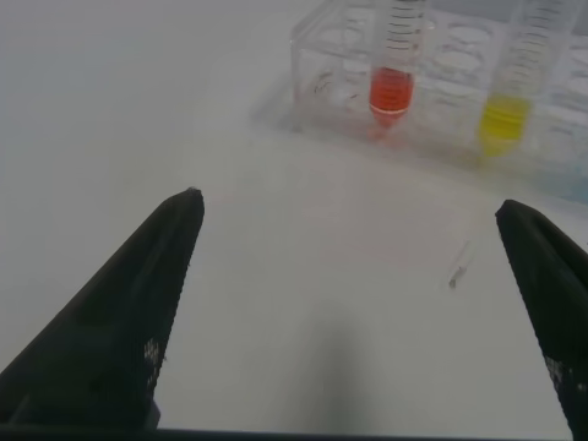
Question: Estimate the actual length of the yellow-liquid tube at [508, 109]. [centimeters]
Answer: Approximately 3.7cm.

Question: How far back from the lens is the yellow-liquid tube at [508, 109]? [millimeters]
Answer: Approximately 230mm.

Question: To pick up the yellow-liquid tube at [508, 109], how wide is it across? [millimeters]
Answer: Approximately 24mm.

